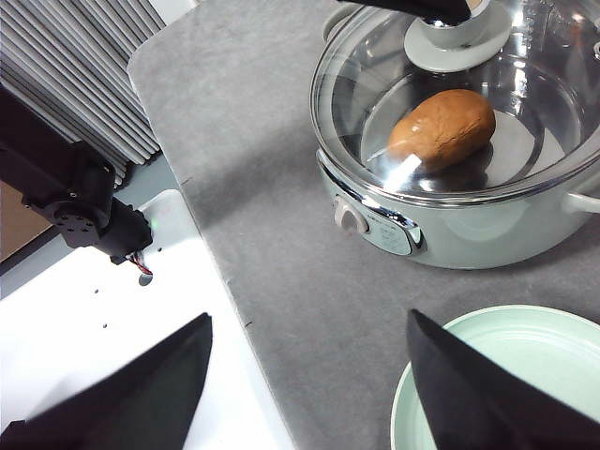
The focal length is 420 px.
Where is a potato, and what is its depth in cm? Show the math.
Pixel: (451, 126)
Opposite edges: (422, 102), (459, 160)
Span in pixels = √((459 − 422)² + (160 − 102)²) = 69 px
True span ≈ 5.9 cm
Distance from the camera = focal length × true span ÷ span in pixels = 420 × 5.9 ÷ 69 = 35.9 cm
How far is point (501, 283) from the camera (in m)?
0.37
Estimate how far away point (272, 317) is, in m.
0.43
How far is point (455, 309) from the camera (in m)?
0.38
